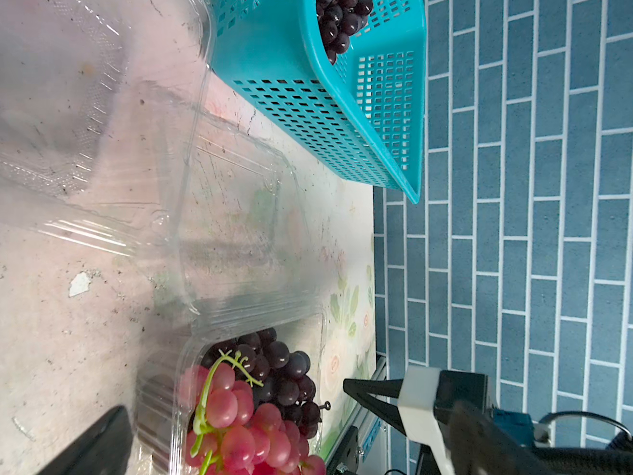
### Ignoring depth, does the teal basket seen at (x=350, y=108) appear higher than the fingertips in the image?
yes

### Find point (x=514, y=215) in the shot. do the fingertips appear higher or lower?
lower

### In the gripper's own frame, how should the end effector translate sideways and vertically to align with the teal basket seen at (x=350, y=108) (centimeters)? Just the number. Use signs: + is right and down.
[3.9, -5.5]

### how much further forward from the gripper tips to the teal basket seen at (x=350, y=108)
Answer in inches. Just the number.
6.2

